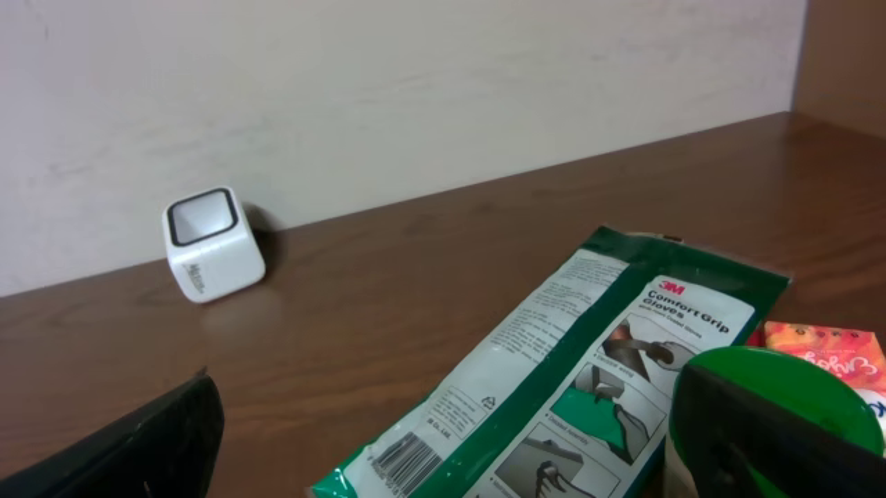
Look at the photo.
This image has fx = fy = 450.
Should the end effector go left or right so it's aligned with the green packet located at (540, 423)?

Right.

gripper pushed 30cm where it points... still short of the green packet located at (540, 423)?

No.

